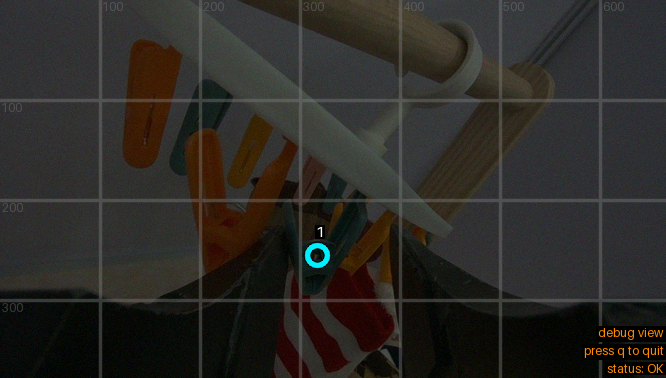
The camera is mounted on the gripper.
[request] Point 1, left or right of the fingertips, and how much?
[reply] left by 0.9 cm
